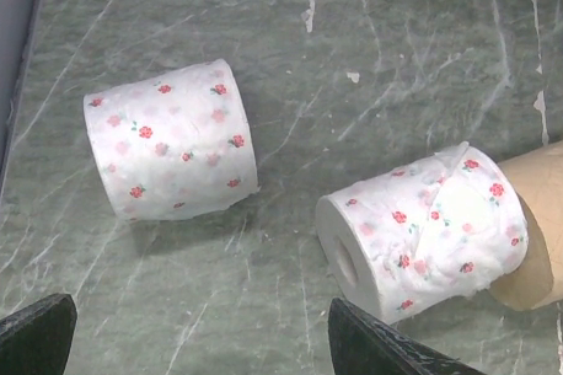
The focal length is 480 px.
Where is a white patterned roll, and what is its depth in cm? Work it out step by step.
Location: (169, 134)
Edge pixels: (97, 168), (247, 126)
Apparent size = √((247 - 97)² + (168 - 126)²) = 156 px
True size ≈ 11.3 cm
Depth = focal length · true size / apparent size = 480 · 11.3 / 156 = 34.8 cm
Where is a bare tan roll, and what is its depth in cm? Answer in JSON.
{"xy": [562, 181], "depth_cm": 33.3}
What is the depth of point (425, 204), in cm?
32.7
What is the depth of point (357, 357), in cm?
12.0
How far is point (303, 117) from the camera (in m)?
0.46
